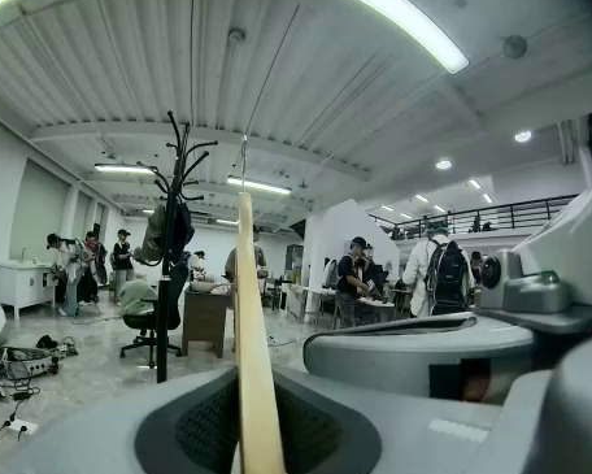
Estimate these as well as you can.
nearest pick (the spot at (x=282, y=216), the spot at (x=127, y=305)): The spot at (x=127, y=305)
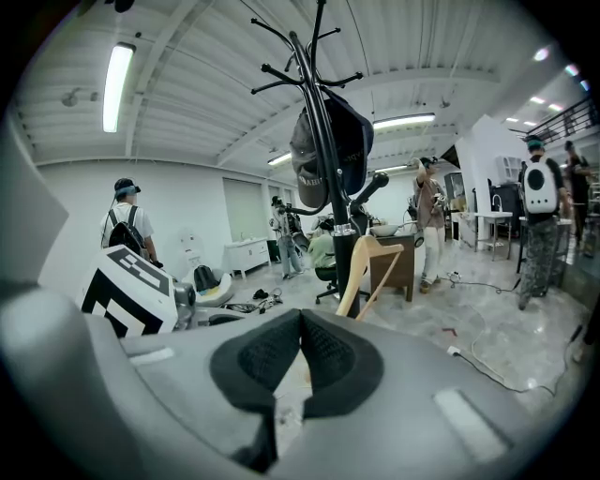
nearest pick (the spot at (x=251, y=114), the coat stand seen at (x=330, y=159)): The coat stand seen at (x=330, y=159)
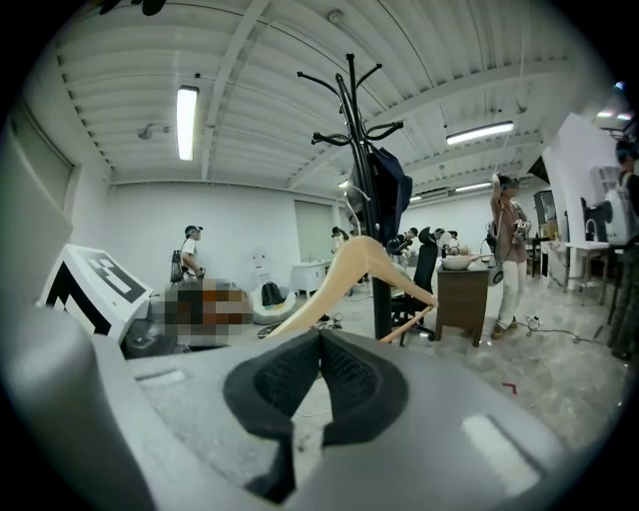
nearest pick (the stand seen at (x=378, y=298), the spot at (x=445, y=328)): The stand seen at (x=378, y=298)
